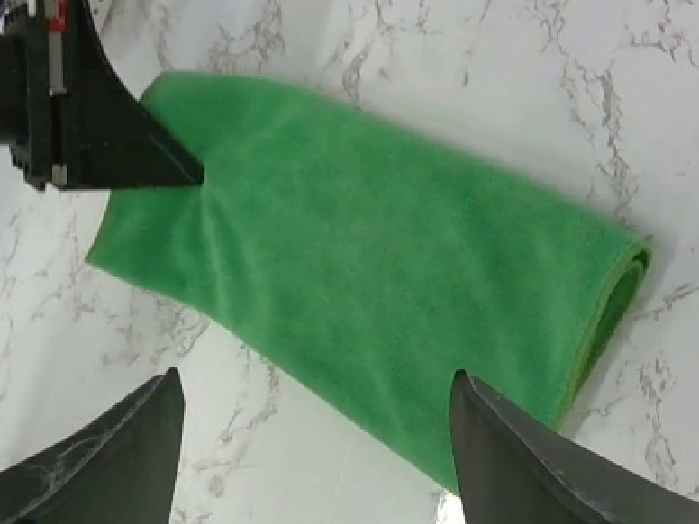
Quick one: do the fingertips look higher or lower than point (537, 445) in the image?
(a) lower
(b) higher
(b) higher
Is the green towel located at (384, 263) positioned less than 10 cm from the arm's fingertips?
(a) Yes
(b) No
(b) No
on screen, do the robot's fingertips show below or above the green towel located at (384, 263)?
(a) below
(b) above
(a) below
